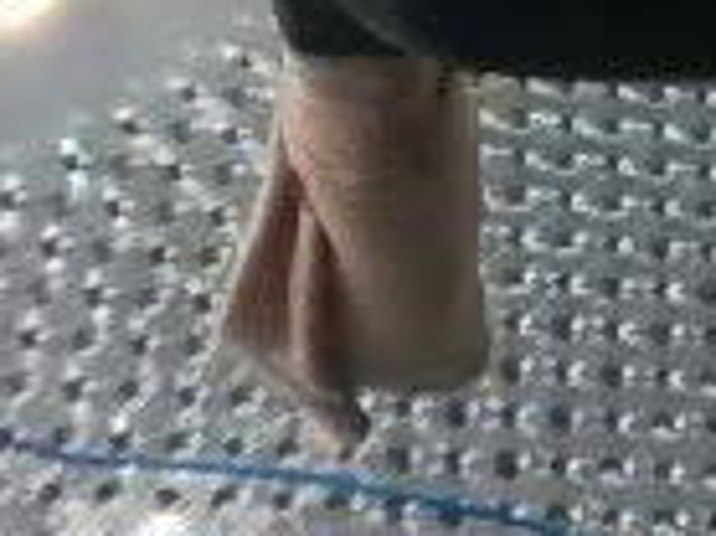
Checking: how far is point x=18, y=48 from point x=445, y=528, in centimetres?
19.6
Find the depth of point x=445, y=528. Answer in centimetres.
40.6
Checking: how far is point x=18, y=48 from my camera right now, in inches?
19.1
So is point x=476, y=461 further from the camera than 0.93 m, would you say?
No
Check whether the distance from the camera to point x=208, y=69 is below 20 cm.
No
